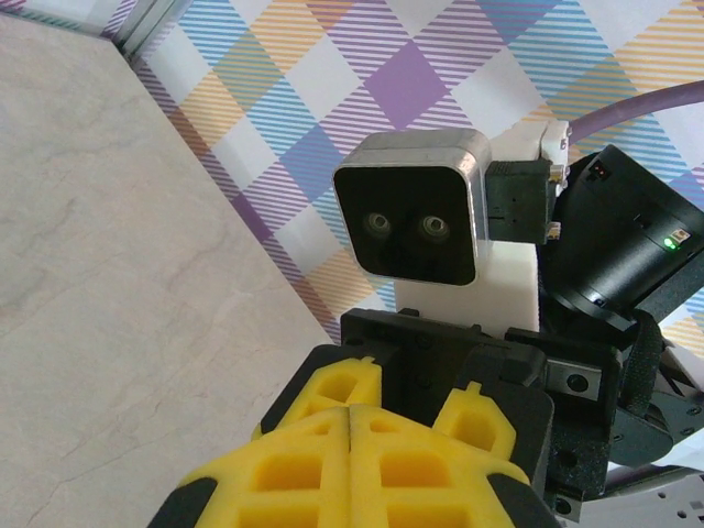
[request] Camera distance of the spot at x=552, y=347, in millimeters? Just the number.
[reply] 136
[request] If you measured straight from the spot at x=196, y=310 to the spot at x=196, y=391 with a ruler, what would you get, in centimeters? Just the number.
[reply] 9.5
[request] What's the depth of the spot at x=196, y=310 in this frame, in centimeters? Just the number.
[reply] 47.7
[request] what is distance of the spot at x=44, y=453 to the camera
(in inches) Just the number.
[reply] 11.6
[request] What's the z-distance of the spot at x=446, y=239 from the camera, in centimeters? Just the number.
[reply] 12.6
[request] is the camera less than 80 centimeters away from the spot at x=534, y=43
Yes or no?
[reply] yes
